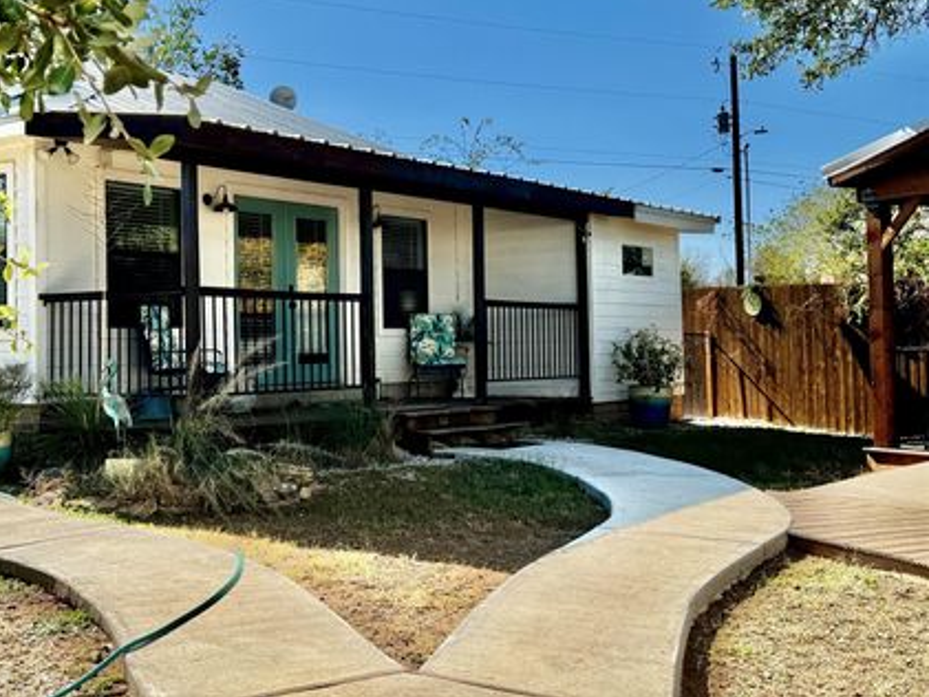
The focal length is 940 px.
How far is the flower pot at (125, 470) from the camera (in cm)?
603.9
